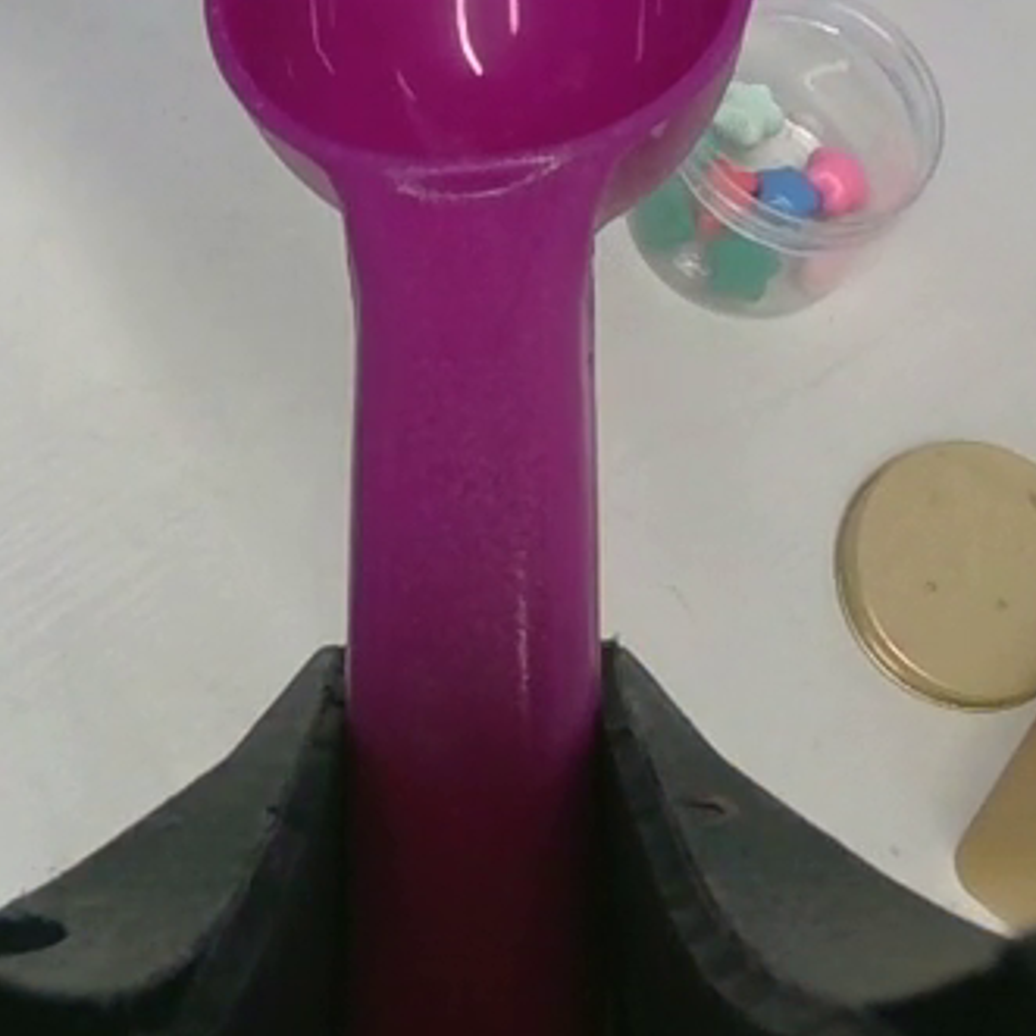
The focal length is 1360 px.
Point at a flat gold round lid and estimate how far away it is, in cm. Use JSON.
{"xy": [974, 574], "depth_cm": 41.5}
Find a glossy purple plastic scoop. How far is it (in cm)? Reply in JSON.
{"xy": [474, 286], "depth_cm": 12.1}
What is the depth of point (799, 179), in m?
0.440
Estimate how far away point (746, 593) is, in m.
0.415
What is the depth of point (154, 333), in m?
0.411
